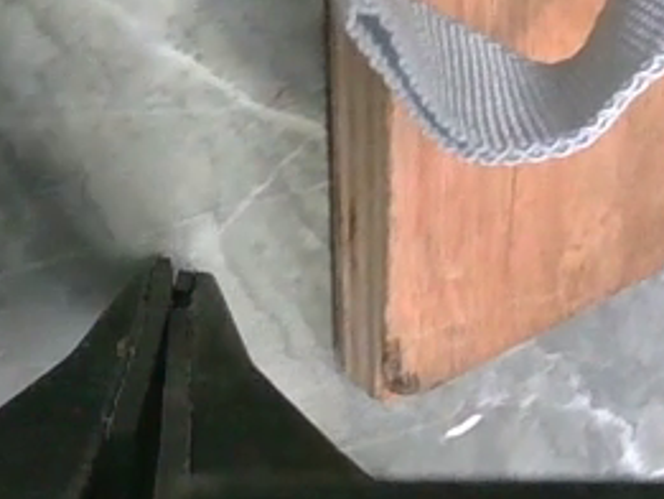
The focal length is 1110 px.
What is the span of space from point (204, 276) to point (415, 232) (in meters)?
0.033

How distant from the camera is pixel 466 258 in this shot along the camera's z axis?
165 millimetres

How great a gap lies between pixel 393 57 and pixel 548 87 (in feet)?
0.073

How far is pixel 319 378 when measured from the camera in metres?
0.184

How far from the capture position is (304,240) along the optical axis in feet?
0.539

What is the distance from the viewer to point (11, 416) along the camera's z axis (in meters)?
0.092

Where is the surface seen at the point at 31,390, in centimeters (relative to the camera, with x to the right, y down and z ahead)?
(-2.7, 1.2, 9.7)

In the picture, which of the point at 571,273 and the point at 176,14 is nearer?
the point at 176,14

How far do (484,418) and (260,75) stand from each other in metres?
0.102

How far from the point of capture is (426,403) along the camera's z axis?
0.674 feet

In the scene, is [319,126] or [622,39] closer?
[622,39]

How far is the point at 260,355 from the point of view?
173 mm

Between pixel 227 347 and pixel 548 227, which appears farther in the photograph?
pixel 548 227

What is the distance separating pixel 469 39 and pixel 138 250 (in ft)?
0.178

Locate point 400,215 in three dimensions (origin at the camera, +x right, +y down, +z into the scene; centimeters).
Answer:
(0.9, -0.5, 15.2)

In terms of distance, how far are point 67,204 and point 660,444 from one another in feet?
0.584

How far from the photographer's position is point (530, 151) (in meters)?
0.113

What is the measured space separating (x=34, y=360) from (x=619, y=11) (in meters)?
0.086

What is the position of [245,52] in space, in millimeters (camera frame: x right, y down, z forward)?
(-11, -25, 139)

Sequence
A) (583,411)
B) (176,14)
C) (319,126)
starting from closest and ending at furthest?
(176,14), (319,126), (583,411)

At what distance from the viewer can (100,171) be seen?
0.136m

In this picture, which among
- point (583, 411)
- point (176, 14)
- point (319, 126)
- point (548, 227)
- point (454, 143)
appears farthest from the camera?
point (583, 411)

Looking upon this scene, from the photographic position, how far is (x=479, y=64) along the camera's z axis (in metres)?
0.118
